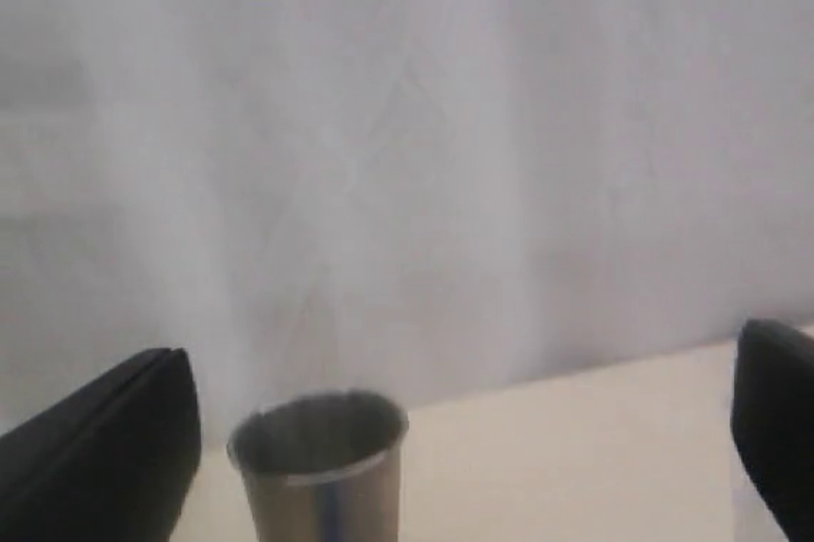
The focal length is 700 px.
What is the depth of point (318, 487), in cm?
33.3
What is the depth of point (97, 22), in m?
0.479
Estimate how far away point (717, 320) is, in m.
0.722
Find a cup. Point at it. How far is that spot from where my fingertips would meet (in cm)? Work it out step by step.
Where the fingertips would meet: pixel (463, 415), depth ≈ 12.0 cm
Cup: pixel (315, 459), depth ≈ 38.9 cm
Forward = object depth - fingertip depth = 38.9 - 12.0 = 26.9 cm
Right of the fingertips ≈ -7.8 cm
Down from the fingertips ≈ 9.6 cm
Total distance = √(forward² + right² + down²) = √(26.9² + (-7.8)² + 9.6²) = 29.6 cm
